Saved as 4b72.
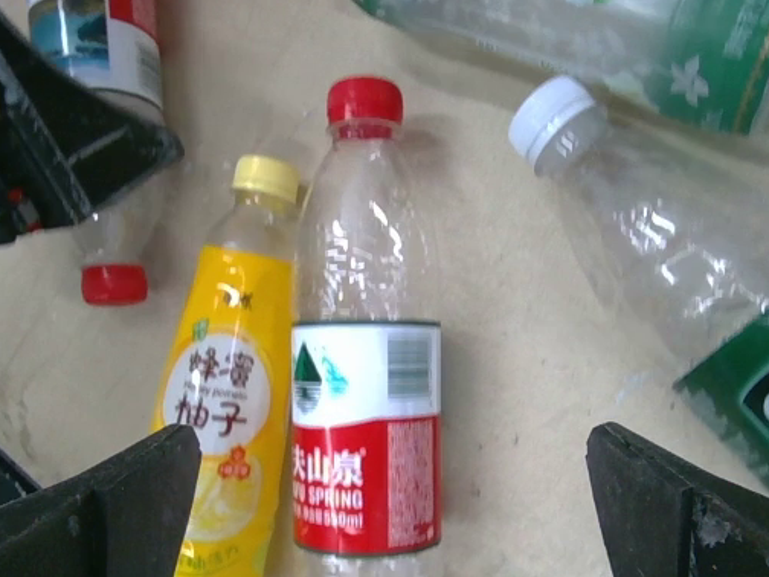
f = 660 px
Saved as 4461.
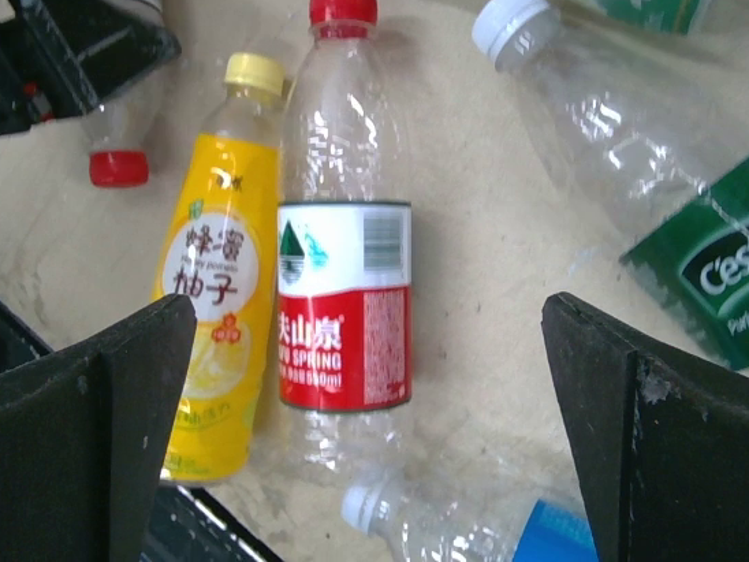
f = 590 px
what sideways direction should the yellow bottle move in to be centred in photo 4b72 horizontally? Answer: Right.
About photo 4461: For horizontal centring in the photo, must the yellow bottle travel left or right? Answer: Right.
